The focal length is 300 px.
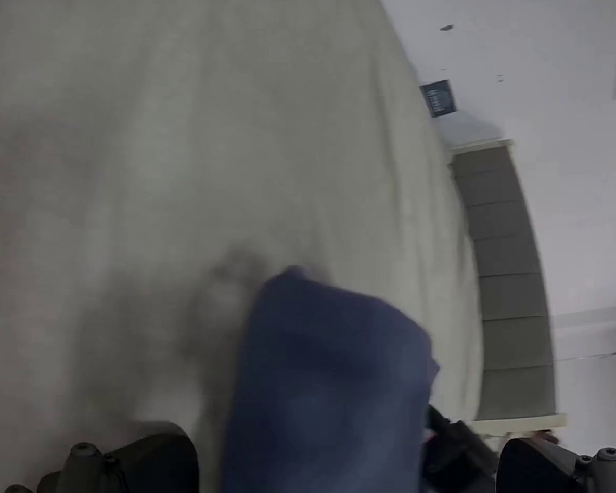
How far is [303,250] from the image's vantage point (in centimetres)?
15.2

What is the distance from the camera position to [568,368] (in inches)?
111.58

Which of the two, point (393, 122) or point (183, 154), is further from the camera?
point (393, 122)

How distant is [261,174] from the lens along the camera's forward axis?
13.1 centimetres

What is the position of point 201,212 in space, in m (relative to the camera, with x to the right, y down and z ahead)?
(-0.037, -0.012, 0.100)

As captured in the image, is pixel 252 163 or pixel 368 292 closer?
pixel 252 163

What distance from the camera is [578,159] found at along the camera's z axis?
1.09 meters

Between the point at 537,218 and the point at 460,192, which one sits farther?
the point at 537,218

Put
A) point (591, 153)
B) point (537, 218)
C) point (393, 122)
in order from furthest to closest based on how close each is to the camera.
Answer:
point (537, 218), point (591, 153), point (393, 122)

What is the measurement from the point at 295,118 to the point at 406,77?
0.60 metres

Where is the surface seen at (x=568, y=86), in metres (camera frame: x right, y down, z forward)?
(1.018, -0.738, 0.795)

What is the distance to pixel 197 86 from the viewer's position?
0.10 meters

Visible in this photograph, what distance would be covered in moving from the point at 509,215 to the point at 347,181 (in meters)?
1.02

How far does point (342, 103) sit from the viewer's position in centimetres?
22.4

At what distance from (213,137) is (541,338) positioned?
100.0cm

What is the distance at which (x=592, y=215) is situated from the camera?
1.40 meters

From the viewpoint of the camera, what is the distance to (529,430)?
591 millimetres

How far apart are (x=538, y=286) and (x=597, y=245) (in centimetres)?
183.5

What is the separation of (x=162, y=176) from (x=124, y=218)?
0.066ft

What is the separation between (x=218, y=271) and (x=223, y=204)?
0.083ft

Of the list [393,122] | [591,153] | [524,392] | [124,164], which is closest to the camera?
[124,164]

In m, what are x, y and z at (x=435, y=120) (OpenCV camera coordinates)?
(0.536, -0.579, 1.166)

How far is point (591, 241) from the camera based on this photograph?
63.97 inches
